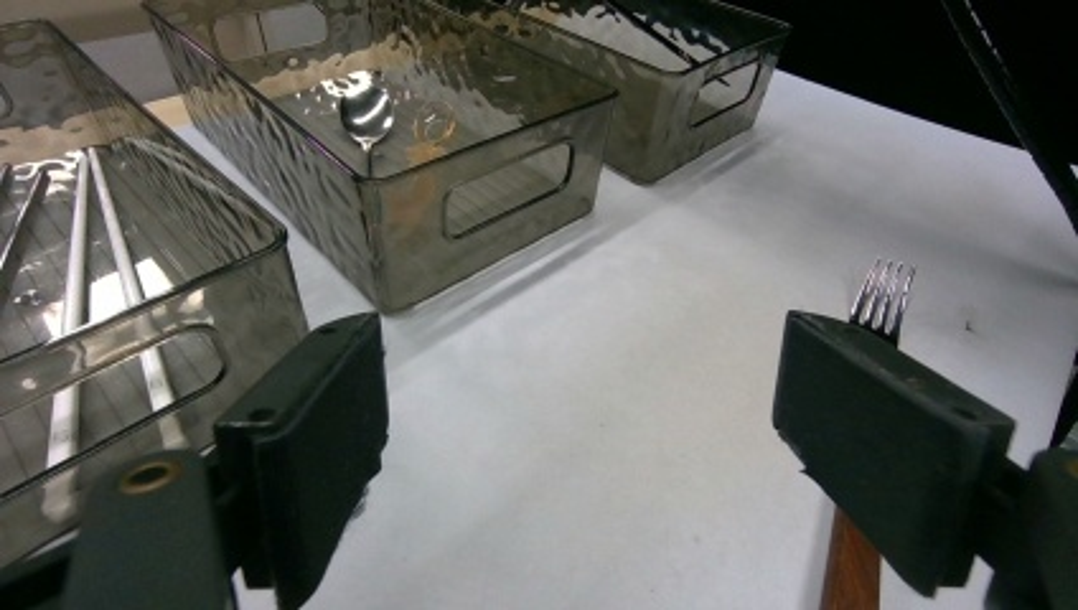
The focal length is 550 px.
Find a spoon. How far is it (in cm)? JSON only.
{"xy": [369, 102], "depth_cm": 37.2}
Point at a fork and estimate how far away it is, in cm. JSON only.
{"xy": [850, 578], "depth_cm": 18.5}
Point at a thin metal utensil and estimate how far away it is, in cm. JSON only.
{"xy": [156, 374], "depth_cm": 22.1}
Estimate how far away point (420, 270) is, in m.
0.259
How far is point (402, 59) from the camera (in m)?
0.426
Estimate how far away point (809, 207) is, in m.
0.367
